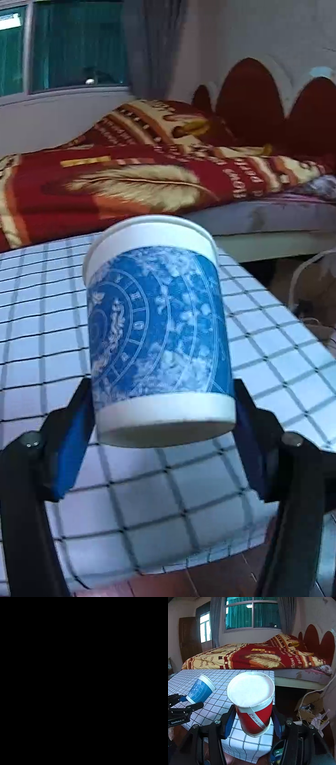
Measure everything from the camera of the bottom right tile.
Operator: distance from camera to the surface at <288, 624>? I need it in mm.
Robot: Around 1427 mm.
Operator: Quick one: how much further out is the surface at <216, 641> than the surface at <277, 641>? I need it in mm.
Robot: Around 590 mm.
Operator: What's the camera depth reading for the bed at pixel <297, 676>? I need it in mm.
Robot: Around 639 mm.
